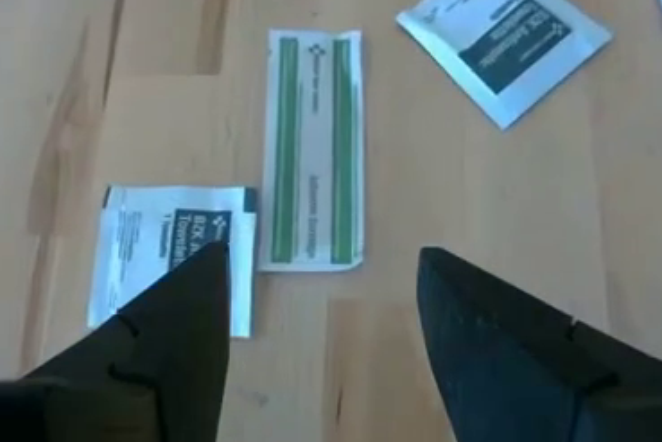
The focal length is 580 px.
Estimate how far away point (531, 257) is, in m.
0.19
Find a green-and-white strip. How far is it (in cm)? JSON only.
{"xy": [314, 133], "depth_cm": 20.7}
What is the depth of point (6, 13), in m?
0.24
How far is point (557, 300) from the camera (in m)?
0.18
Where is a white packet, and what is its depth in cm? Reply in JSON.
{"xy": [510, 38], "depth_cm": 20.6}
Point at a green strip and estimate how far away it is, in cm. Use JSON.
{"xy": [286, 94], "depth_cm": 21.3}
